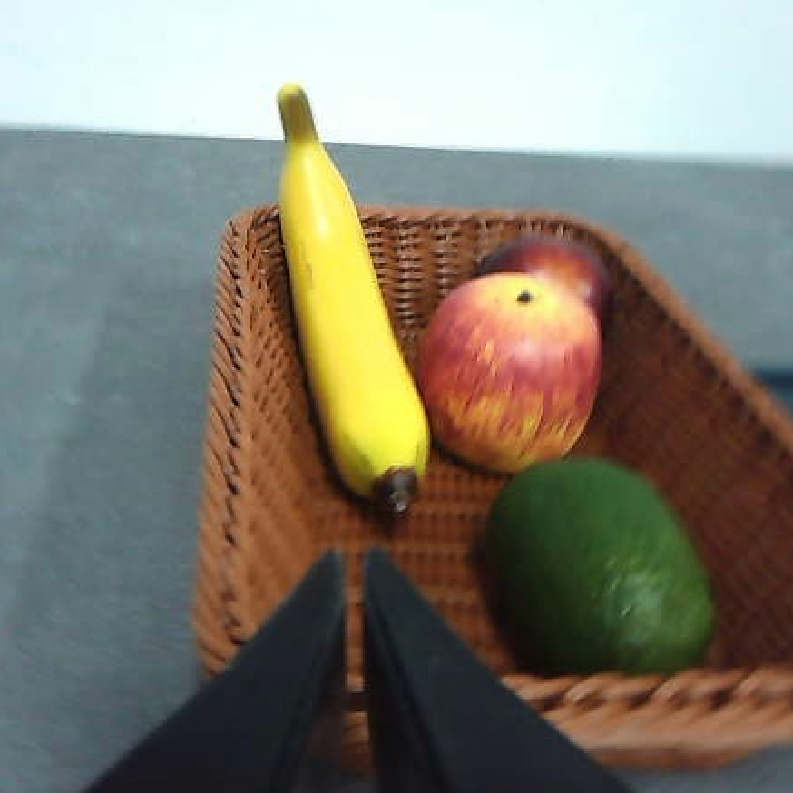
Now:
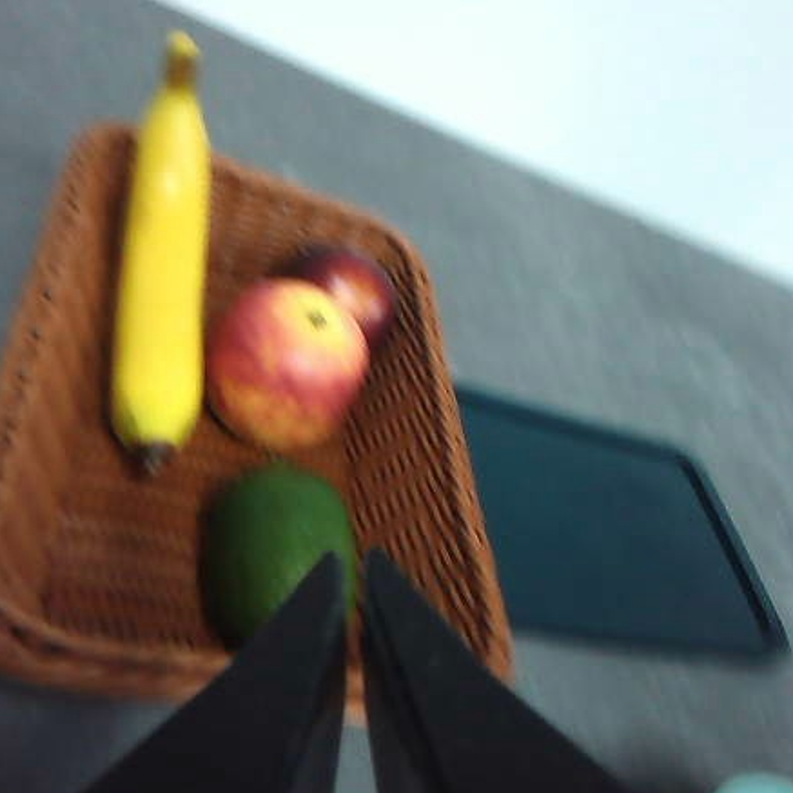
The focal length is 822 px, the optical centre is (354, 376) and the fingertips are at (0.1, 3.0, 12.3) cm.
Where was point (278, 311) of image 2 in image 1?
[481, 302]
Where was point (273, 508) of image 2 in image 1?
[561, 496]
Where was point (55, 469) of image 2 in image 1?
[292, 528]
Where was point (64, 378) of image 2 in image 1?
[276, 437]
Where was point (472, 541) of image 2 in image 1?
out of view
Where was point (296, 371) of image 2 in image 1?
[524, 355]
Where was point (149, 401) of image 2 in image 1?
[374, 431]
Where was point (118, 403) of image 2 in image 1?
[342, 450]
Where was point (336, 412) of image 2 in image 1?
[585, 399]
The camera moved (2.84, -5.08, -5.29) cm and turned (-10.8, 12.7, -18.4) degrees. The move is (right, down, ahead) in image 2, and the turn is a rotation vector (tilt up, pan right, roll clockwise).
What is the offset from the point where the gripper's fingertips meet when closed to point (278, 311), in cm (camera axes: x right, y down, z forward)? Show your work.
Match in image 1: (481, 302)
Lens distortion: small
Without the rotation = (481, 302) rotated by (10.8, -12.7, 18.4) degrees = (344, 161)
Shift in y = 161 − 311 = -150 px
Pixels from centre = 161 − 376 = -215 px
Depth = (focal length × move down − pixels from centre × move ahead) ÷ shift = (822 × (-5.08) − (-215) × (-5.29)) ÷ (-150) = (-4175.76 − 1137.35) ÷ (-150) = -5313.11 ÷ (-150) = 35.4 cm
Right of the camera = (x − centre x) × depth ÷ focal length = (278 − 354) × 35.4 ÷ 822 = -3.3 cm
Down from the camera = (y − centre y) × depth ÷ focal length = (311 − 376) × 35.4 ÷ 822 = -2.8 cm
Offset = (right, down, depth) − fingertips = (-3.3, -2.8, 35.4) − (0.1, 3.0, 12.3) = (-3.4, -5.8, 23.1) cm
Between the fingers? no
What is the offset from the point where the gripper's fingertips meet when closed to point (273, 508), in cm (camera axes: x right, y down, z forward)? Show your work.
Match in image 1: (561, 496)
Lens distortion: small
Without the rotation = (561, 496) rotated by (10.8, -12.7, 18.4) degrees = (354, 369)
Shift in y = 369 − 508 = -139 px
Pixels from centre = 369 − 376 = -7 px
Depth = (focal length × move down − pixels from centre × move ahead) ÷ shift = (822 × (-5.08) − (-7) × (-5.29)) ÷ (-139) = (-4175.76 − 37.03) ÷ (-139) = -4212.79 ÷ (-139) = 30.3 cm
Right of the camera = (x − centre x) × depth ÷ focal length = (273 − 354) × 30.3 ÷ 822 = -3.0 cm
Down from the camera = (y − centre y) × depth ÷ focal length = (508 − 376) × 30.3 ÷ 822 = 4.9 cm
Offset = (right, down, depth) − fingertips = (-3.0, 4.9, 30.3) − (0.1, 3.0, 12.3) = (-3.1, 1.9, 18.0) cm
Between the fingers? no
